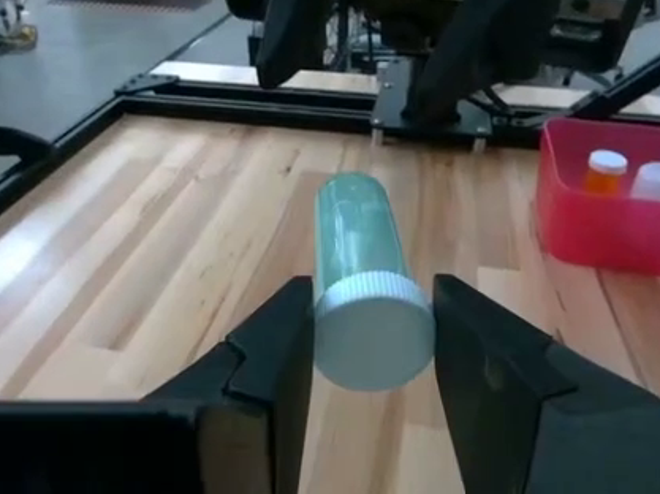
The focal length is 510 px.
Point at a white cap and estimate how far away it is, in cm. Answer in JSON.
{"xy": [374, 309], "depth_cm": 9.9}
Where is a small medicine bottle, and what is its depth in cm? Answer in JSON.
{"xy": [608, 163], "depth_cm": 39.6}
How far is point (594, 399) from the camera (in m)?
0.06
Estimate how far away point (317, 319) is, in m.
0.10
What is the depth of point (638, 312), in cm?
35.7
